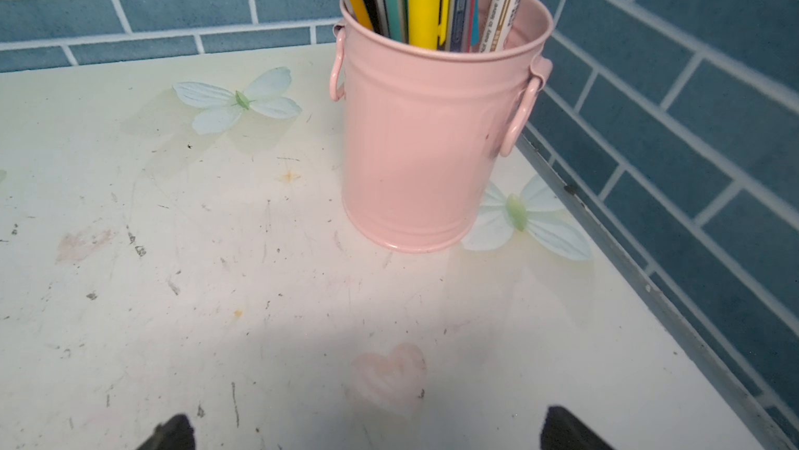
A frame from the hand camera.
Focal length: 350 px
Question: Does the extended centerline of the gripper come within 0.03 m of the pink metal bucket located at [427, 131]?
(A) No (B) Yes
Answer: (A)

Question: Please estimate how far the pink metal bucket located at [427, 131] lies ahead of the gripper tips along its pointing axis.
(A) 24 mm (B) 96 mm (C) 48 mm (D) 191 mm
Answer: (B)

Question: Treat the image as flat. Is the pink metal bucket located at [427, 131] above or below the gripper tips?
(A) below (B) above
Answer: (B)

